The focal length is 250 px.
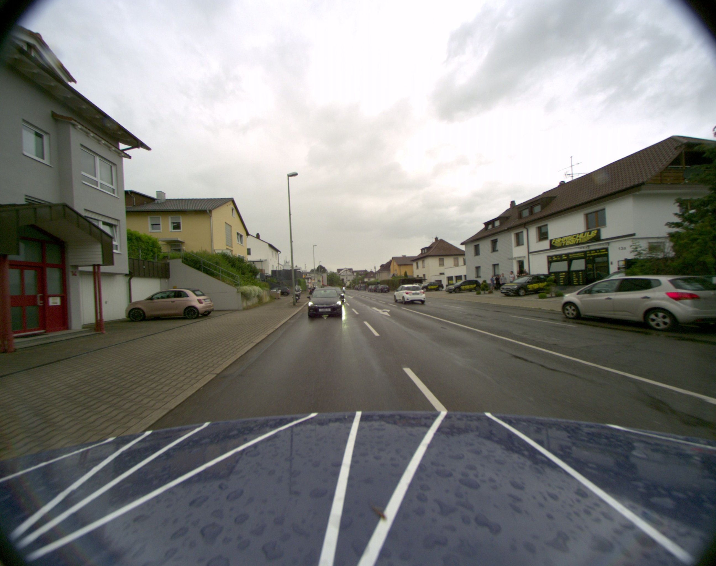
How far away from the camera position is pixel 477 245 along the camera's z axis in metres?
32.7

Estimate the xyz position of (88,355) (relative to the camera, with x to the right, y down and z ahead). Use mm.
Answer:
(-6881, 1772, 6378)

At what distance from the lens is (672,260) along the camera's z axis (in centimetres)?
990

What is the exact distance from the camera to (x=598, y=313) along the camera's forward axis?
28.7ft

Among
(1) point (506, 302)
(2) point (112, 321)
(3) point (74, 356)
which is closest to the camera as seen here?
(3) point (74, 356)

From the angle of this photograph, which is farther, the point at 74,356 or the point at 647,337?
the point at 647,337

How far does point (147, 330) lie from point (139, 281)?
6743 millimetres

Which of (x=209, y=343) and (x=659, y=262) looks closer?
(x=209, y=343)

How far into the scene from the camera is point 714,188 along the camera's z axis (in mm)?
9230

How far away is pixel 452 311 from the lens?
46.4 ft

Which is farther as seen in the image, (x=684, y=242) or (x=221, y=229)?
(x=221, y=229)

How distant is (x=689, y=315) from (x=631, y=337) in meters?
1.26

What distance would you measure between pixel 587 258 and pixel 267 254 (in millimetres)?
43654

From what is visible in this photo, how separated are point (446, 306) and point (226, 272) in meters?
15.7

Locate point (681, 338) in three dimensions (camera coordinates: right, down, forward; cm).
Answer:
(842, 138, 656)

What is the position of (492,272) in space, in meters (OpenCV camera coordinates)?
(15.68, -1.50, 29.51)

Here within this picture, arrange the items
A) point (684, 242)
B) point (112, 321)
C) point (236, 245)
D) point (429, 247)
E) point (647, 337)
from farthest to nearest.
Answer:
1. point (429, 247)
2. point (236, 245)
3. point (112, 321)
4. point (684, 242)
5. point (647, 337)

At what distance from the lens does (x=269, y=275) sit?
46094 mm

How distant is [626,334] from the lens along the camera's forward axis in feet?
25.8

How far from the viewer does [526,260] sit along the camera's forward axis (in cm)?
2439

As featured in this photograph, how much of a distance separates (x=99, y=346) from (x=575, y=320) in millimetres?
16040

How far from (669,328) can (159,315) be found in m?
18.6

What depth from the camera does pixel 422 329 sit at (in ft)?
28.5
